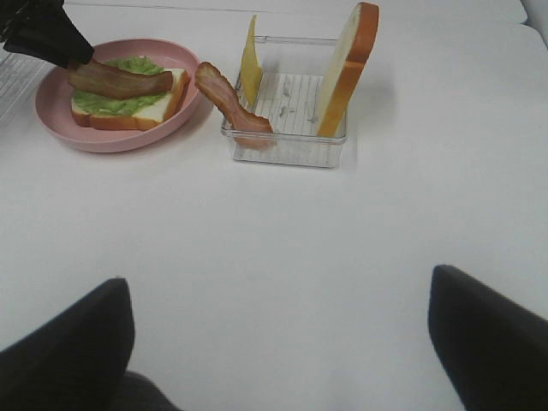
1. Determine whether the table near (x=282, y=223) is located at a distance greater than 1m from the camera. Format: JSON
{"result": false}
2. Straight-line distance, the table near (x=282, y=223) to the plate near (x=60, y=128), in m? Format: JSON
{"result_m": 0.293}
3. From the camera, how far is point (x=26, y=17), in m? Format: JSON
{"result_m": 0.421}
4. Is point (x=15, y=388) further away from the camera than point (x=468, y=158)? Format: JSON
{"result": false}
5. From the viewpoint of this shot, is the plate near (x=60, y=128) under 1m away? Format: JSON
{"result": true}
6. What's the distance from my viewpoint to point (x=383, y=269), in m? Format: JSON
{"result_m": 0.389}
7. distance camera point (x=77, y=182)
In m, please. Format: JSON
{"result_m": 0.468}
